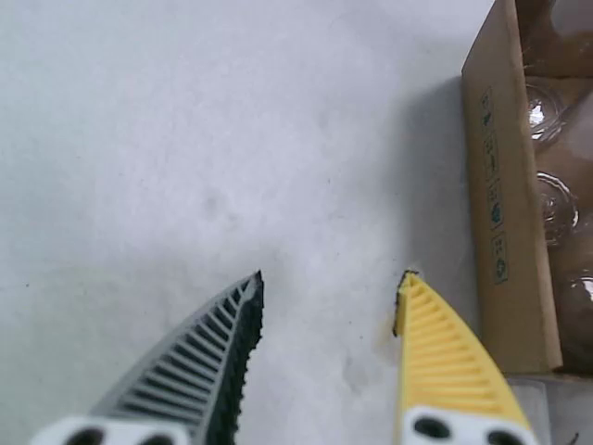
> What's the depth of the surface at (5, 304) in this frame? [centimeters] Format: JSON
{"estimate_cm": 18.9}
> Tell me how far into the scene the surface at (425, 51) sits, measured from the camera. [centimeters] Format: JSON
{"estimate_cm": 23.5}
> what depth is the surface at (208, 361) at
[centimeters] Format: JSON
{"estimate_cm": 9.0}
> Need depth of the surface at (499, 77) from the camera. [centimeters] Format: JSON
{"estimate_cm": 17.2}
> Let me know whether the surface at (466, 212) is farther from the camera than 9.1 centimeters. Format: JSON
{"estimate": true}
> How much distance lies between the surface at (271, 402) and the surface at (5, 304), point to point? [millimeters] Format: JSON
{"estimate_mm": 128}
